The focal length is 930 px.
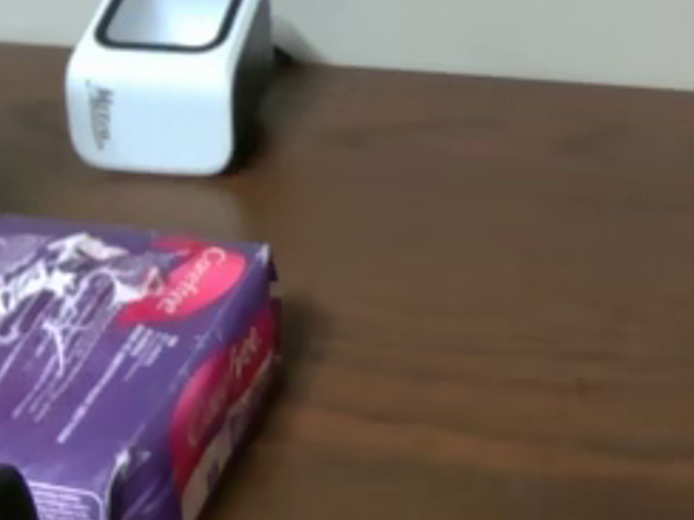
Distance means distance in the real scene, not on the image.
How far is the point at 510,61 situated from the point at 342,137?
137 mm

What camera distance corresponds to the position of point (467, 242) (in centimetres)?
43.7

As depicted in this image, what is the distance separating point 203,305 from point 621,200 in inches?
9.56

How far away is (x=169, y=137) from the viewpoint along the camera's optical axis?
0.49 metres

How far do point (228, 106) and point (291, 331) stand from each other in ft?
0.46

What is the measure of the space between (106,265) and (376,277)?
0.421 ft

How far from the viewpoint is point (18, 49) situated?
661 millimetres

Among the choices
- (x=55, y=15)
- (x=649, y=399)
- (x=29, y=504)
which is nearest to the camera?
(x=29, y=504)

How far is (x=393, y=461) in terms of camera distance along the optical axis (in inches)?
12.82

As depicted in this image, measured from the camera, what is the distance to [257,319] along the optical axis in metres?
0.33

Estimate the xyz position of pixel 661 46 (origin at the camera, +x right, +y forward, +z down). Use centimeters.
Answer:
(20.0, 55.9, -13.6)

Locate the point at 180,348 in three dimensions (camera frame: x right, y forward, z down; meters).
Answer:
(-0.050, 0.299, 0.027)

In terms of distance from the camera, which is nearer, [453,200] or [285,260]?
[285,260]

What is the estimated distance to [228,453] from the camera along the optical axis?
0.32 metres

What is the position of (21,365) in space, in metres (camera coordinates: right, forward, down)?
(-0.095, 0.294, 0.031)

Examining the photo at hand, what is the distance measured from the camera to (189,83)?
47.1cm

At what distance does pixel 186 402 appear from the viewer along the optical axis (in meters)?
0.29

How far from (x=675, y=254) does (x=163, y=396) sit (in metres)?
0.25

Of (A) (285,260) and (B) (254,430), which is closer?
(B) (254,430)

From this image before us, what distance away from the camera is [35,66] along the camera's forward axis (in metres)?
0.64

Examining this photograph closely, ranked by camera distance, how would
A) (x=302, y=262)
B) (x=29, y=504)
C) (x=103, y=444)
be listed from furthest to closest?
(x=302, y=262) → (x=103, y=444) → (x=29, y=504)

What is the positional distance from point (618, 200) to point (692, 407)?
0.15 m

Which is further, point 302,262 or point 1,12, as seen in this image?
point 1,12
